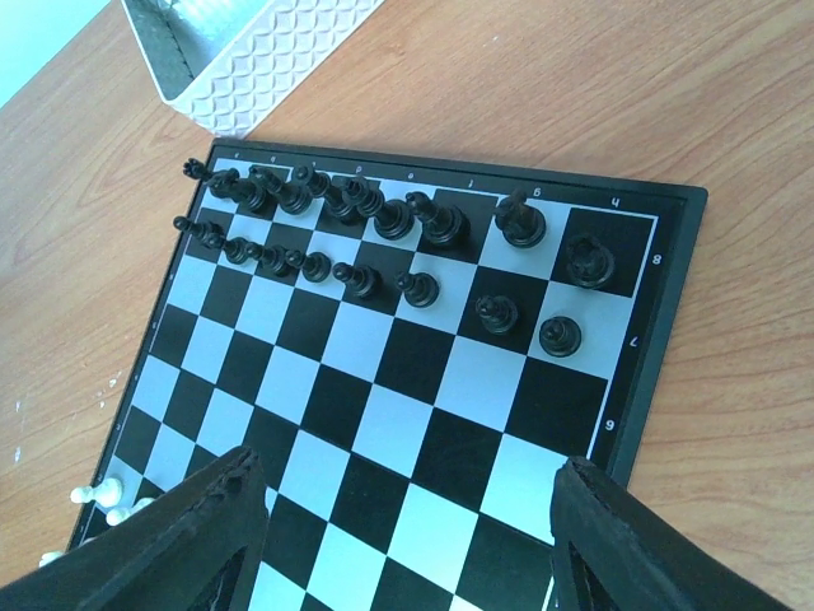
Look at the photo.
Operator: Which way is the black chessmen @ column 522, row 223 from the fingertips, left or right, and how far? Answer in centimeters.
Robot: Best guess: 4.1cm to the right.
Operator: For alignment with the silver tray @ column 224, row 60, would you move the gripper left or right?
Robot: Should be left.
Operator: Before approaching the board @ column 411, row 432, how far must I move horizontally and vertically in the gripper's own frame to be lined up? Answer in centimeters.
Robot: The alignment correction needed for the board @ column 411, row 432 in the gripper's frame is 0.1cm to the left and 7.4cm down.
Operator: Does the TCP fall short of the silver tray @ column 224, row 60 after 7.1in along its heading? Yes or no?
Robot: Yes
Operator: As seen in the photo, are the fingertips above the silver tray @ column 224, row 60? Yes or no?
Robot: No.
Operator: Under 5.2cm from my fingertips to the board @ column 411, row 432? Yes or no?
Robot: No
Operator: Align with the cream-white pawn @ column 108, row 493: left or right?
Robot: Going by the photo, left.
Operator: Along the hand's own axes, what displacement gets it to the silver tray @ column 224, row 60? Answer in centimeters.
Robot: Move the gripper 10.8cm to the left, 6.5cm up and 23.9cm forward.
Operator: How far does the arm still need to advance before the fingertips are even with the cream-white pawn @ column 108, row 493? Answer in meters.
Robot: 0.128m.
